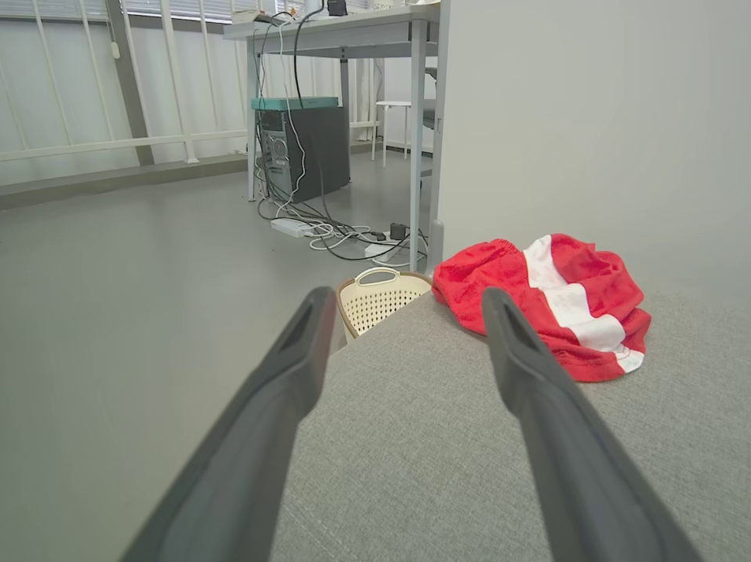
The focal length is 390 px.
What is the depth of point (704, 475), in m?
0.233
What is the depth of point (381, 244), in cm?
149.3
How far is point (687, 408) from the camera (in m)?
0.280
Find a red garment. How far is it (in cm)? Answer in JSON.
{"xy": [587, 323], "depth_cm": 32.9}
